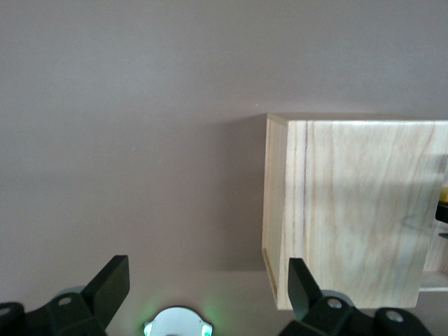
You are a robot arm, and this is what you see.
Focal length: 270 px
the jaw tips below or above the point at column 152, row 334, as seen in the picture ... above
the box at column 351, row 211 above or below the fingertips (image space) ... above
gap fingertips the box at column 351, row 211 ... 35.9 centimeters
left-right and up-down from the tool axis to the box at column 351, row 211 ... right: 21.8 centimeters, then down: 2.9 centimeters
